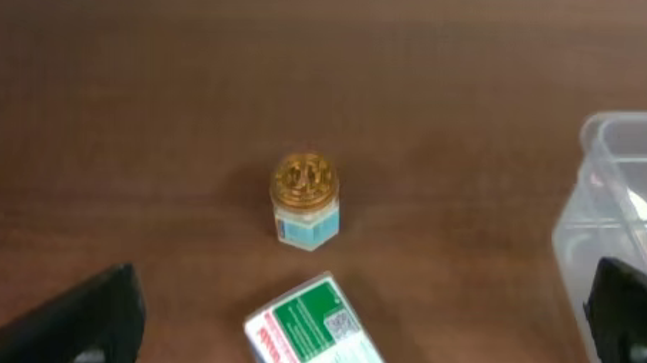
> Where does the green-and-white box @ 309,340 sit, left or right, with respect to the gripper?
Left!
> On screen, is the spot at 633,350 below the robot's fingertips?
Yes.
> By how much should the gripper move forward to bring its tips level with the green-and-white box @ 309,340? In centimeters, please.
Approximately 8.7 cm.
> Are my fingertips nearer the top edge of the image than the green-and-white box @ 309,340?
Yes.
